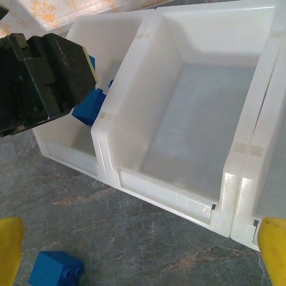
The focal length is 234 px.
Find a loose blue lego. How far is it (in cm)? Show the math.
Position in the image: (56, 268)
Opposite edges: (33, 268), (83, 268)
Span in pixels = 83 - 33 = 50 px
True span: about 5.3 cm
Depth = focal length * true span / span in pixels = 234 * 5.3 / 50 = 24.8 cm
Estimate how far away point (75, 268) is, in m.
0.244
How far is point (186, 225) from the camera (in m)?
0.221
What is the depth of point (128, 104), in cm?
21.6
